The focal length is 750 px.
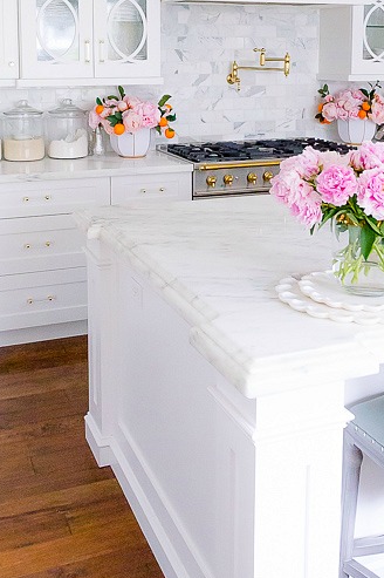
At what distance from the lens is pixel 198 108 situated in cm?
441

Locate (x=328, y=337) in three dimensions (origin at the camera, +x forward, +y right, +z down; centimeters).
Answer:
(149, 26, 8)

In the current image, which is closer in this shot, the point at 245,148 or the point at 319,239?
the point at 319,239

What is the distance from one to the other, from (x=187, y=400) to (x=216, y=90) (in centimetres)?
282

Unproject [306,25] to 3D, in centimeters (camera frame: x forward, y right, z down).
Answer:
(455, 73, -167)

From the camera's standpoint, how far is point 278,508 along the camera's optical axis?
1571 mm

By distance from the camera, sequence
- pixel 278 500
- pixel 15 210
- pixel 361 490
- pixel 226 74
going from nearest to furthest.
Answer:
pixel 278 500, pixel 361 490, pixel 15 210, pixel 226 74

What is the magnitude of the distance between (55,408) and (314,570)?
181 cm

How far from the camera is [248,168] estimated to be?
3.90 m

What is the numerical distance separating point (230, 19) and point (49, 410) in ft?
8.19

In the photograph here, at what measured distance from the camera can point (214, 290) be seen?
1719 millimetres

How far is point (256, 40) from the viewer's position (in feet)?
14.5

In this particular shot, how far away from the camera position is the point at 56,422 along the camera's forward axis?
3152 millimetres

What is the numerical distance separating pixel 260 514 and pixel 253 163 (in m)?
2.56

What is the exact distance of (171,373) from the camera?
2.13 m

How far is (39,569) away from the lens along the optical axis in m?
2.37

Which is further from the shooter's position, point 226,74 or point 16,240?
point 226,74

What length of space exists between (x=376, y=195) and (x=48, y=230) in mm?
2443

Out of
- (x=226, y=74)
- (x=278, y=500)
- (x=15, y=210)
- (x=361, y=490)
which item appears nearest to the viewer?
(x=278, y=500)

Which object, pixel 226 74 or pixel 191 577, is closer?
pixel 191 577

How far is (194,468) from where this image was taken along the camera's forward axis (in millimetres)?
2035

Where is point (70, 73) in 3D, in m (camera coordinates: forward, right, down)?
(3.74, -0.63, -1.11)

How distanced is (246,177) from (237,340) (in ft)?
8.40
